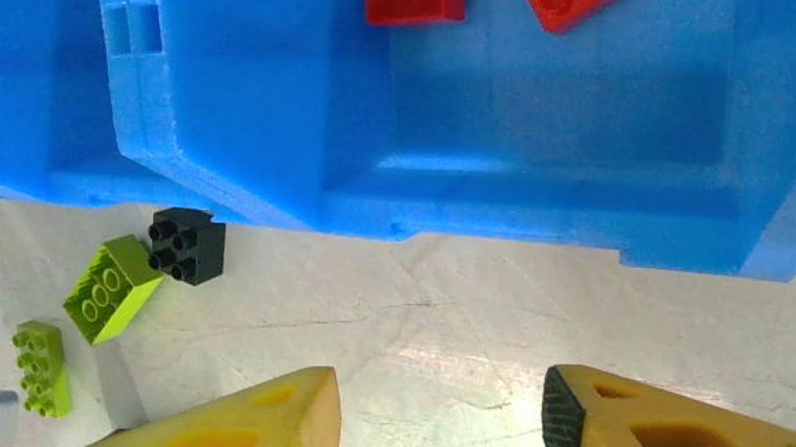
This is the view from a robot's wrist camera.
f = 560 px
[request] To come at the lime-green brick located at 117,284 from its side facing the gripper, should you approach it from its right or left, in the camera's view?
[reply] right
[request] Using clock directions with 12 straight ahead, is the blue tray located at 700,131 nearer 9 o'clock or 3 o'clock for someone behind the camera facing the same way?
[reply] 3 o'clock
